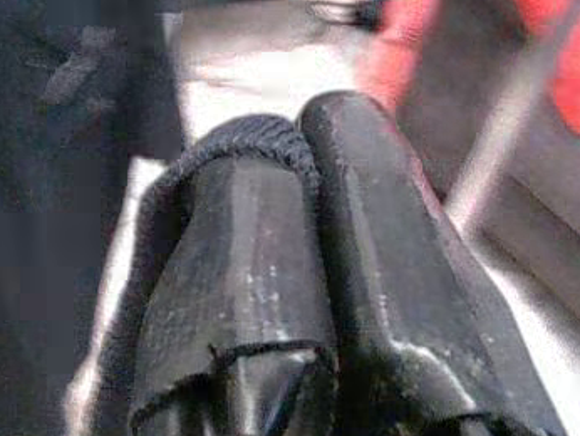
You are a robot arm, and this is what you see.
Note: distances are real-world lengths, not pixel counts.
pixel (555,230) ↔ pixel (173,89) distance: 69.0cm.
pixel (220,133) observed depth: 7.7cm.
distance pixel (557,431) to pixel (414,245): 2.2cm.
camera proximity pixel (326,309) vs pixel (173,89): Pixel (326,309).
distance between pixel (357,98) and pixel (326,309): 3.8cm.
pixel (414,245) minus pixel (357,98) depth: -2.4cm.
